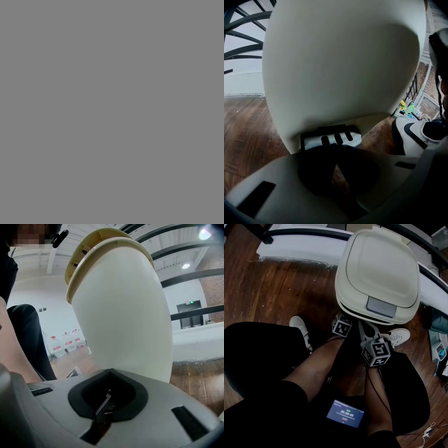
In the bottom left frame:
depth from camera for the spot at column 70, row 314 Around 204.7 centimeters
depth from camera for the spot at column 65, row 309 Around 193.7 centimeters
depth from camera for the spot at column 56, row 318 Around 174.6 centimeters
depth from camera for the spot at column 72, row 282 Around 10.6 centimeters
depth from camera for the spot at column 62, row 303 Around 186.0 centimeters
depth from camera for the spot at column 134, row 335 Around 10.4 centimeters
